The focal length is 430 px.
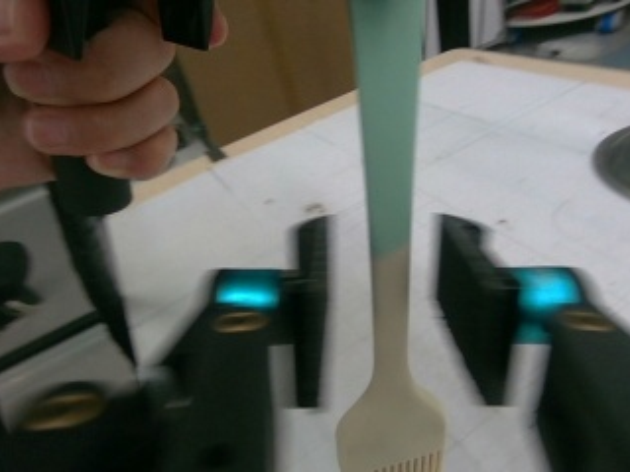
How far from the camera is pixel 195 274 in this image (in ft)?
1.131

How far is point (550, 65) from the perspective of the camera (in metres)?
0.508

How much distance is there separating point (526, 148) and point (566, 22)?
8.642 ft

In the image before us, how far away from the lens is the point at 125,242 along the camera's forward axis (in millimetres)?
414

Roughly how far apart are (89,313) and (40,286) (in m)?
0.373

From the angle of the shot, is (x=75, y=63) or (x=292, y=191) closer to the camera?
(x=75, y=63)

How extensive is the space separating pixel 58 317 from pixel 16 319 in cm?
17.3

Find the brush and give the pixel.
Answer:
(388, 295)

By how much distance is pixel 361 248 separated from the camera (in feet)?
1.043

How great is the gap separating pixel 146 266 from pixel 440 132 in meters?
0.309

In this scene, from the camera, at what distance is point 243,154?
0.513 m

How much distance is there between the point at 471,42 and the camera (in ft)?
4.468

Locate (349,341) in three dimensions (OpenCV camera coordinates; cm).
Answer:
(2.1, 6.2, 25.3)

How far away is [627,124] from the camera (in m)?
0.361

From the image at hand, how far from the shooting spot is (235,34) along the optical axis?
165.5 centimetres

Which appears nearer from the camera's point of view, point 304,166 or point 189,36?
point 189,36

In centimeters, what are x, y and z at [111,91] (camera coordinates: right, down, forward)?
(-6.6, -4.7, 14.2)

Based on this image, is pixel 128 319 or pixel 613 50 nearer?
pixel 128 319
